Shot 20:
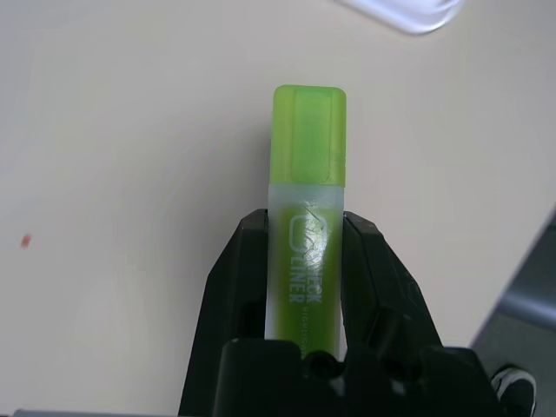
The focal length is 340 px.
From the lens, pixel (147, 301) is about 16.8 cm away.
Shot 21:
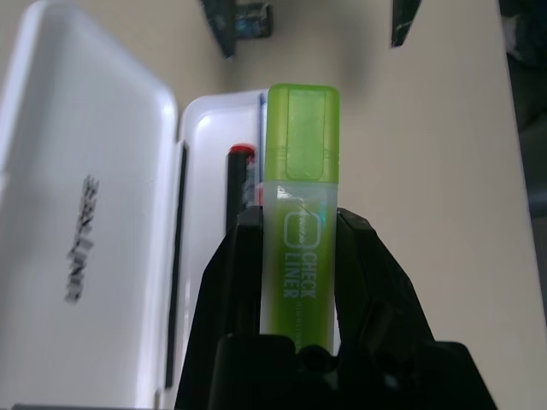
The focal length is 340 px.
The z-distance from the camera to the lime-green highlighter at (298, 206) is 10.5 cm.
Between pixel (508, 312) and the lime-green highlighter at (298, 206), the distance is 12.9 cm.
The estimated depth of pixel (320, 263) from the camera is 10.5 cm.
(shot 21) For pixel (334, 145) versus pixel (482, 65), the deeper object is pixel (482, 65).
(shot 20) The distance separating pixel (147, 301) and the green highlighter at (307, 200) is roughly 10.7 cm.
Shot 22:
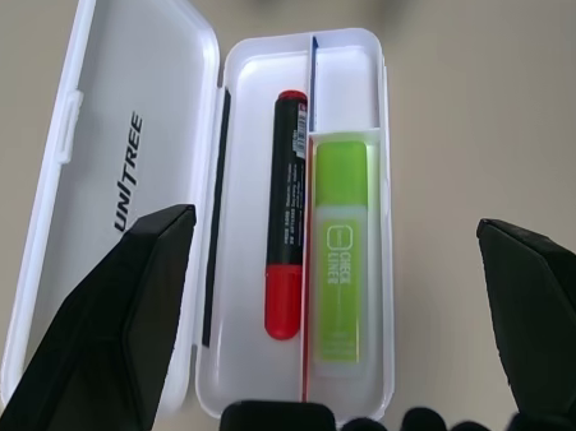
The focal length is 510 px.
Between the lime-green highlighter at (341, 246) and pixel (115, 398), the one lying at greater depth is the lime-green highlighter at (341, 246).
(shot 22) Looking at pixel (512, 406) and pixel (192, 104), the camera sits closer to pixel (512, 406).
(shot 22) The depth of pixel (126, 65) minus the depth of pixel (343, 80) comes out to -4.9 cm.
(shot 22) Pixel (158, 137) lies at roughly 23.4 cm from the camera.
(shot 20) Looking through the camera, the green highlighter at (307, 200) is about 10.7 cm away.
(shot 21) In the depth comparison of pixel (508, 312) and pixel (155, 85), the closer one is pixel (508, 312).
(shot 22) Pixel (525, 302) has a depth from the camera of 9.6 cm.
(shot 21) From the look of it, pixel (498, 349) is 15.6 cm from the camera.
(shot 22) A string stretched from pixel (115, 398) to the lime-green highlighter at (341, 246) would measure 15.6 cm.
